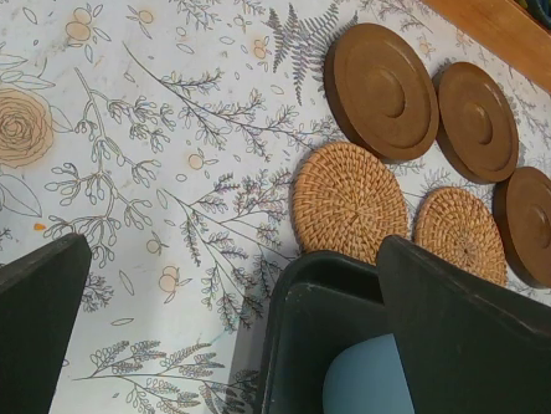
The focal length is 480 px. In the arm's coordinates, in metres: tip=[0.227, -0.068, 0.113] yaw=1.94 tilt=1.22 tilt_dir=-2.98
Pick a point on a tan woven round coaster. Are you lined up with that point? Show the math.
Tan woven round coaster: pixel (349, 204)
Going straight down, the gripper lands at: (128, 277)
Offset right in the image ≈ 0.143 m
Offset up in the image ≈ 0.053 m
Image right, in the arm's axes = (cos(yaw), sin(yaw)) = (cos(1.94), sin(1.94)) = (-0.361, 0.933)
Image up, in the arm's axes = (-sin(yaw), cos(yaw)) = (-0.933, -0.361)
Move = offset right × image right + offset up × image up = 0.143 × (-0.361, 0.933) + 0.053 × (-0.933, -0.361) = (-0.101, 0.114) m
New position = tip + move = (0.227, -0.068) + (-0.101, 0.114) = (0.126, 0.046) m
Distance to move = √((-0.101)² + 0.114²) = 0.152 m
Lined up (within 0.02 m)? 0.152 ≥ 0.02, so no
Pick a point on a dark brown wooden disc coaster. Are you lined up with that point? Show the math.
Dark brown wooden disc coaster: pixel (479, 138)
Going straight down, the gripper lands at: (128, 277)
Offset right in the image ≈ 0.296 m
Offset up in the image ≈ 0.131 m
Image right, in the arm's axes = (cos(yaw), sin(yaw)) = (cos(1.94), sin(1.94)) = (-0.361, 0.933)
Image up, in the arm's axes = (-sin(yaw), cos(yaw)) = (-0.933, -0.361)
Move = offset right × image right + offset up × image up = 0.296 × (-0.361, 0.933) + 0.131 × (-0.933, -0.361) = (-0.229, 0.229) m
New position = tip + move = (0.227, -0.068) + (-0.229, 0.229) = (-0.002, 0.161) m
Distance to move = √((-0.229)² + 0.229²) = 0.324 m
Lined up (within 0.02 m)? 0.324 ≥ 0.02, so no
